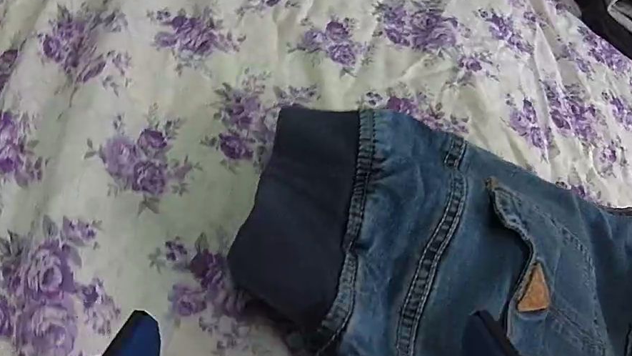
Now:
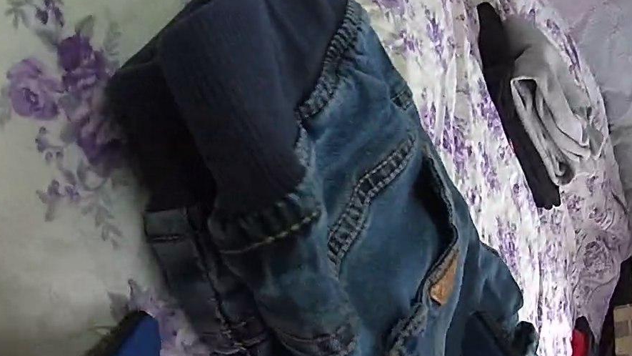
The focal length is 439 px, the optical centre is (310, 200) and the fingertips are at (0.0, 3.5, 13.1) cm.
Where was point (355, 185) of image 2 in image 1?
[420, 259]
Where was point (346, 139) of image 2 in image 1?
[395, 233]
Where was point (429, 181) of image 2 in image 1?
[496, 215]
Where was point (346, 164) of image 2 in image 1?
[405, 248]
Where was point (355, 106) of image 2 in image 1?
[389, 209]
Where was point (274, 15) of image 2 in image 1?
[295, 188]
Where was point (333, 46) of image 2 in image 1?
[359, 169]
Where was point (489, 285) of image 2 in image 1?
[631, 248]
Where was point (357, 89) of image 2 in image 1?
[386, 196]
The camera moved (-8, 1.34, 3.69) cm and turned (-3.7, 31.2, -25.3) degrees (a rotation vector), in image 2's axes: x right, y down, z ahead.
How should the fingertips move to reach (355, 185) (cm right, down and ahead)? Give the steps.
In image 1: (420, 259)
Lens distortion: small
Corrected for the turn = (420, 259) rotated by (3.7, -31.2, 25.3) degrees = (152, 220)
Shift in x = 152 - 355 = -203 px
Pixels from centre = 152 - 310 = -158 px
Depth = (focal length * move right - pixels from centre * move ahead) / shift = (439 * (-8) - (-158) * 3.69) / (-203) = (-3512 - (-583.02)) / (-203) = -2928.98 / (-203) = 14.4 cm
Right of the camera = (x - centre x) * depth / focal length = (355 - 310) * 14.4 / 439 = 1.5 cm
Down from the camera = (y - centre y) * depth / focal length = (185 - 200) * 14.4 / 439 = -0.5 cm
From the fingertips = (right, down, depth) - fingertips = (1.5, -0.5, 14.4) - (0.0, 3.5, 13.1) = (1.5, -4.0, 1.3) cm
Would closing now pinch that exact spot? no
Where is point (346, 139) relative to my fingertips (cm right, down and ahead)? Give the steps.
In image 1: (395, 233)
Lens distortion: small
Corrected for the turn = (395, 233) rotated by (3.7, -31.2, 25.3) degrees = (139, 186)
Shift in x = 139 - 346 = -207 px
Pixels from centre = 139 - 310 = -171 px
Depth = (focal length * move right - pixels from centre * move ahead) / shift = (439 * (-8) - (-171) * 3.69) / (-207) = (-3512 - (-630.99)) / (-207) = -2881.01 / (-207) = 13.9 cm
Right of the camera = (x - centre x) * depth / focal length = (346 - 310) * 13.9 / 439 = 1.1 cm
Down from the camera = (y - centre y) * depth / focal length = (139 - 200) * 13.9 / 439 = -1.9 cm
From the fingertips = (right, down, depth) - fingertips = (1.1, -1.9, 13.9) - (0.0, 3.5, 13.1) = (1.1, -5.4, 0.8) cm
Would closing now pinch that exact spot? no
